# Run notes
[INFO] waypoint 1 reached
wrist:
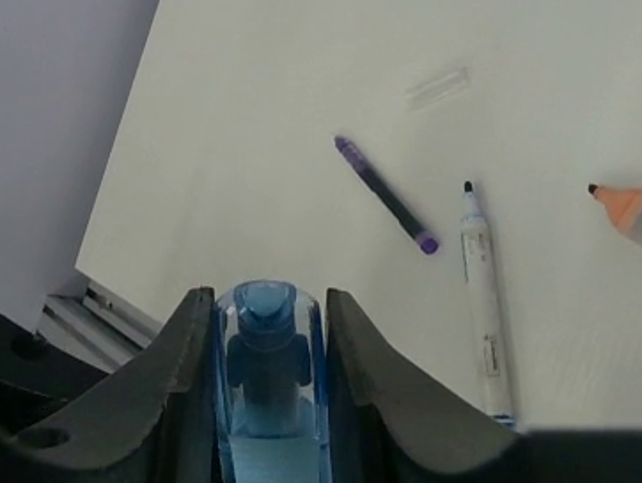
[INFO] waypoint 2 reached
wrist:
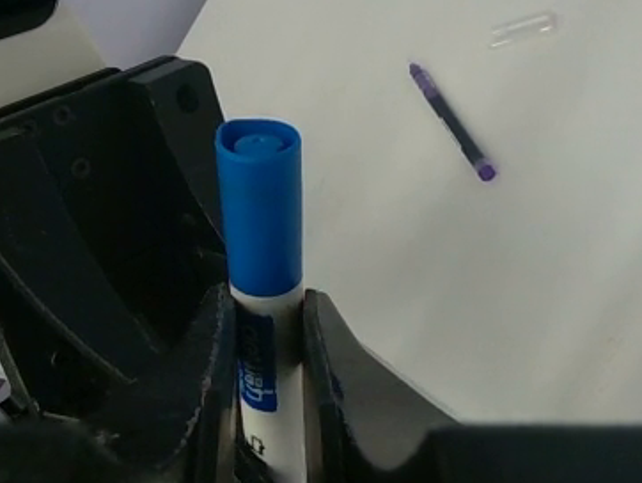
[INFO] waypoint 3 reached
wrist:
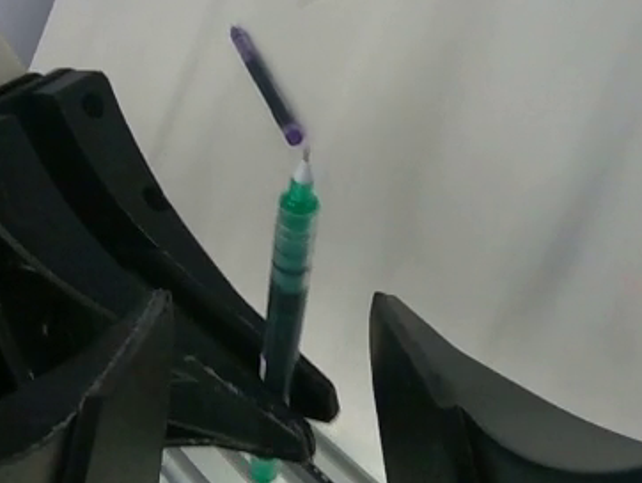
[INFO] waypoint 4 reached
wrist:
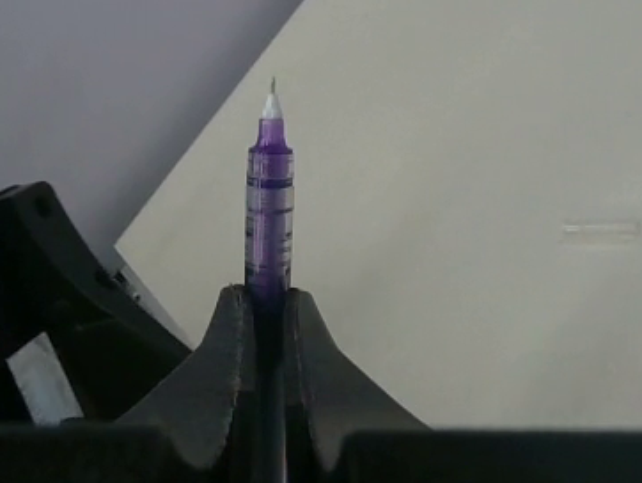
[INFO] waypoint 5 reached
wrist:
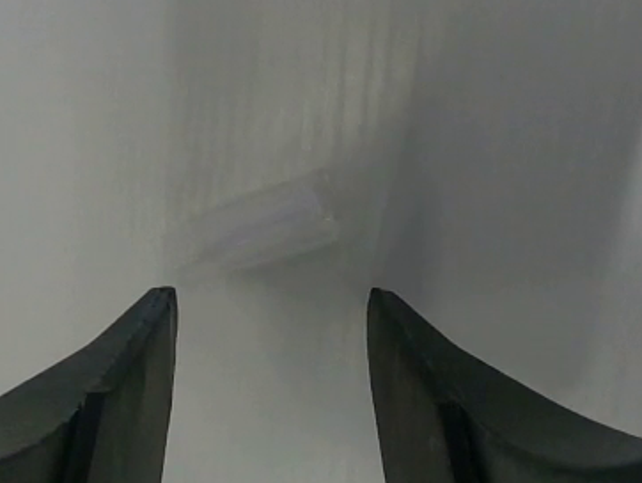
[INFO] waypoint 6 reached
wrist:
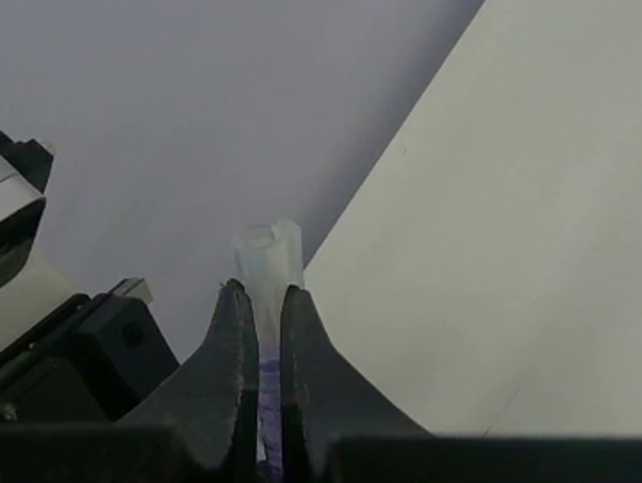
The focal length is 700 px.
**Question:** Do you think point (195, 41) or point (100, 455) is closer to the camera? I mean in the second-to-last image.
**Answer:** Point (100, 455)

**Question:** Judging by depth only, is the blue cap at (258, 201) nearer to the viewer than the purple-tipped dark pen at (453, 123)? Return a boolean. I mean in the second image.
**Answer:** True

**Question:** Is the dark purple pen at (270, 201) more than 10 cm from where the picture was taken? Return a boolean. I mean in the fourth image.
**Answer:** True

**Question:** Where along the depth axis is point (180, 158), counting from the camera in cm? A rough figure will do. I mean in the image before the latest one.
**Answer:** 16 cm

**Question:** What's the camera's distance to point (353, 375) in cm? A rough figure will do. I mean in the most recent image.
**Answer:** 10 cm

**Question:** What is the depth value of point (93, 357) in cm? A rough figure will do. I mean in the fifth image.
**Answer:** 10 cm

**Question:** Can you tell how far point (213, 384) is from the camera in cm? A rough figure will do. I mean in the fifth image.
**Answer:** 18 cm

